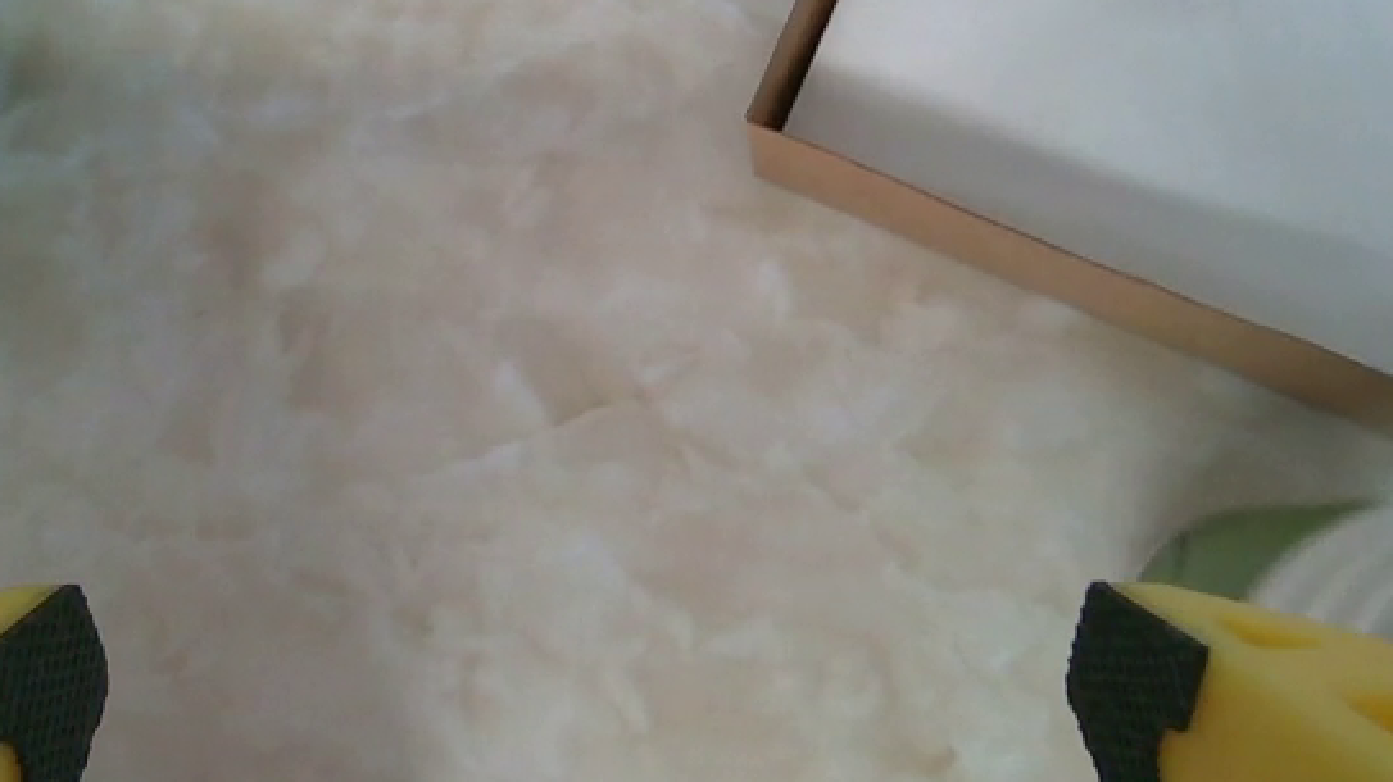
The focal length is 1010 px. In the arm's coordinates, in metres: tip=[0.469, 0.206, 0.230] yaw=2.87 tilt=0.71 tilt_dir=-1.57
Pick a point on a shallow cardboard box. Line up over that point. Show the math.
Shallow cardboard box: pixel (1096, 14)
Going straight down, the gripper lands at: (744, 537)
Error right in the image: about 0.106 m
Error up in the image: about 0.143 m
Image right, in the arm's axes = (cos(yaw), sin(yaw)) = (cos(2.87), sin(2.87)) = (-0.963, 0.268)
Image up, in the arm's axes = (-sin(yaw), cos(yaw)) = (-0.268, -0.963)
Move = error right * image right + error up * image up = 0.106 * (-0.963, 0.268) + 0.143 * (-0.268, -0.963) = (-0.140, -0.109) m
Target = tip + move = (0.469, 0.206) + (-0.140, -0.109) = (0.329, 0.097) m
Distance to move = sqrt((-0.140)^2 + (-0.109)^2) = 0.177 m
Lined up before moving (within 0.02 m)? 0.177 >= 0.02, so no
